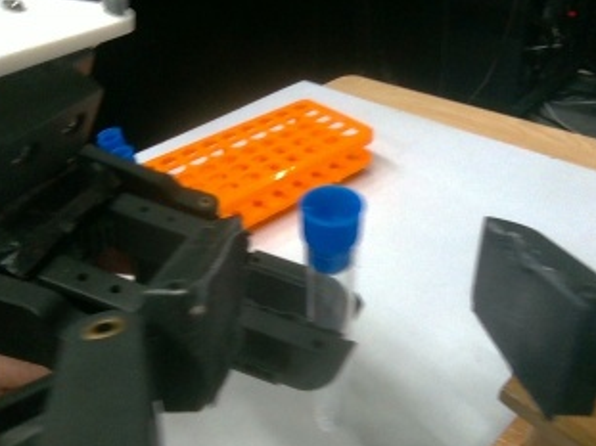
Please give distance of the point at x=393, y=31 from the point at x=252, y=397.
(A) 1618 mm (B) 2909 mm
A
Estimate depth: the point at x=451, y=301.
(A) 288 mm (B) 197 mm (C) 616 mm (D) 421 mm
A
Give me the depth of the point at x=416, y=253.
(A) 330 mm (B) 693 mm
A
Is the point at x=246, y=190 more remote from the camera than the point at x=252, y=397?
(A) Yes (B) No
A
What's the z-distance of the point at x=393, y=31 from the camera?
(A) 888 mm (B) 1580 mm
B
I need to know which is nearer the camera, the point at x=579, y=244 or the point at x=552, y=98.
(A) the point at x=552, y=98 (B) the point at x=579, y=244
B
